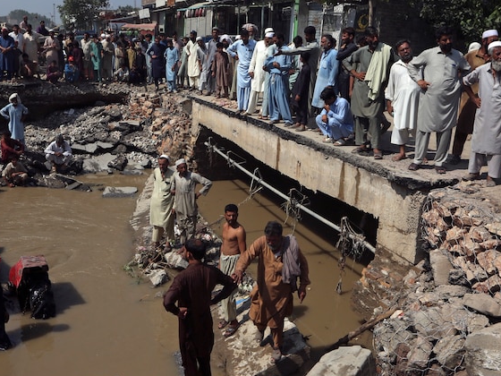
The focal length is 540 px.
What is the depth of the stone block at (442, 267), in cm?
577.7
